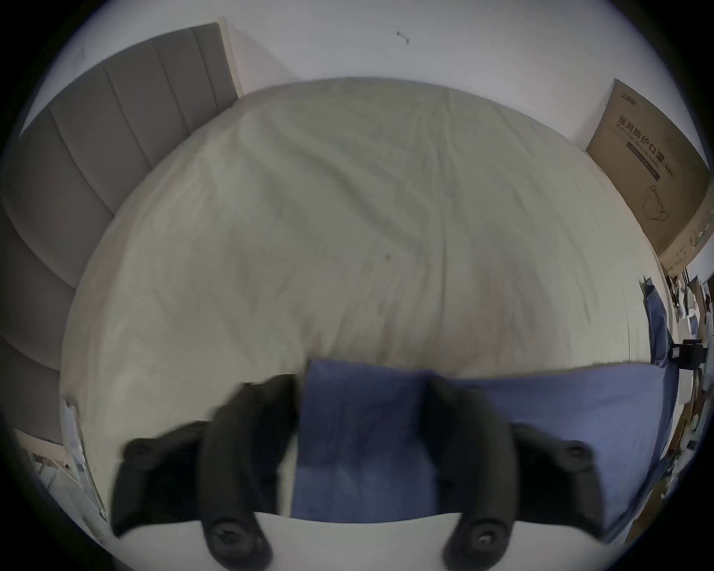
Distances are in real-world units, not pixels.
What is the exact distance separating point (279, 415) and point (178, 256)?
0.509 ft

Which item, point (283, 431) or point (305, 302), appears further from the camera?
point (305, 302)

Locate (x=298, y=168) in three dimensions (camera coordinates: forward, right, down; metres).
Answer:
(0.177, -0.056, -0.113)

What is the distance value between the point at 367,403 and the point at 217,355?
0.297ft

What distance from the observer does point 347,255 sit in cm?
13.2

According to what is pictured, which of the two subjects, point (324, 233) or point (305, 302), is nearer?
point (305, 302)

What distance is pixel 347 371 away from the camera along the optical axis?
10.6 centimetres

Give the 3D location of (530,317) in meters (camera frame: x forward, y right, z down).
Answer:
(0.111, 0.117, 0.021)

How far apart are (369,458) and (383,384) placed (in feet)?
0.138

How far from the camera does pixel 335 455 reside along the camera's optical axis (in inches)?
3.37

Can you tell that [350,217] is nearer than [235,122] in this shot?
Yes

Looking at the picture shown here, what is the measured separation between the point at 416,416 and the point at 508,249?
136mm

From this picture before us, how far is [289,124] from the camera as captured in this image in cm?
23.8

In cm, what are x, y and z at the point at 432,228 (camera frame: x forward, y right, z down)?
(14.2, 5.4, -4.2)

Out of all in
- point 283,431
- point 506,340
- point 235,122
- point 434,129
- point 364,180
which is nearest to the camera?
point 283,431

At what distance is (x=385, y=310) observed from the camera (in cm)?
11.6

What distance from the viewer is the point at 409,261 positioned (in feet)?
0.425

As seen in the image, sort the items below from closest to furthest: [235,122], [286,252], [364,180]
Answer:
[286,252] → [364,180] → [235,122]

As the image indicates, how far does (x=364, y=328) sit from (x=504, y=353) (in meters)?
0.086

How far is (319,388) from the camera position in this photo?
0.102 metres

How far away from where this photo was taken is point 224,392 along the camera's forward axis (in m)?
0.095

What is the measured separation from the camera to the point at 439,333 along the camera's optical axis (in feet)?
0.360

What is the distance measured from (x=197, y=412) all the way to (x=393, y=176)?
0.229m
